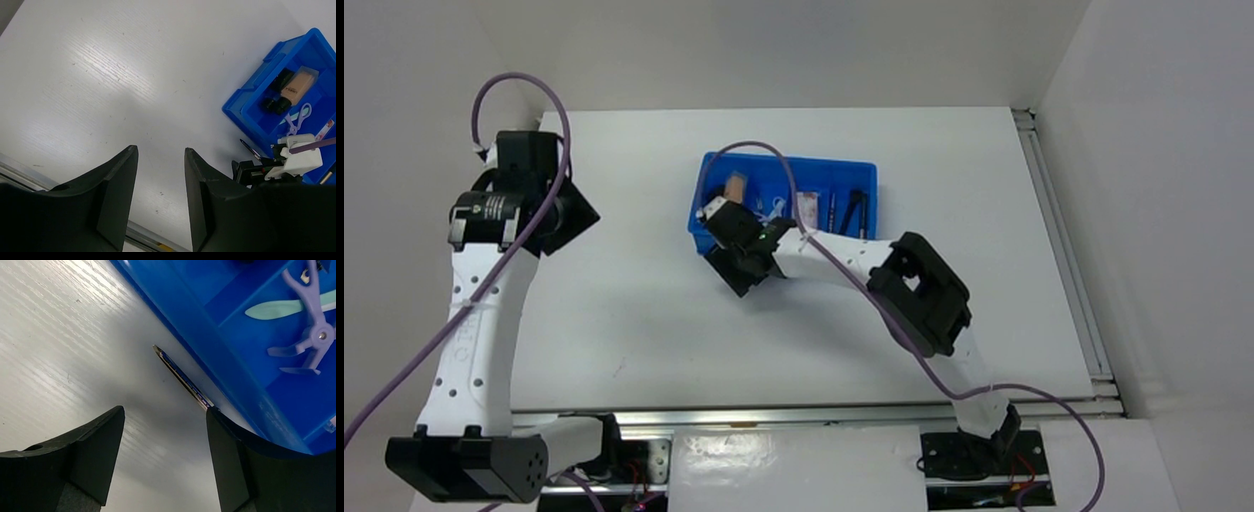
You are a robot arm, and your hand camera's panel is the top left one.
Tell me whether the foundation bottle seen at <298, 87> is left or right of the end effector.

Right

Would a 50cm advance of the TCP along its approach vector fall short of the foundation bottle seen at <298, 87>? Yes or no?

No

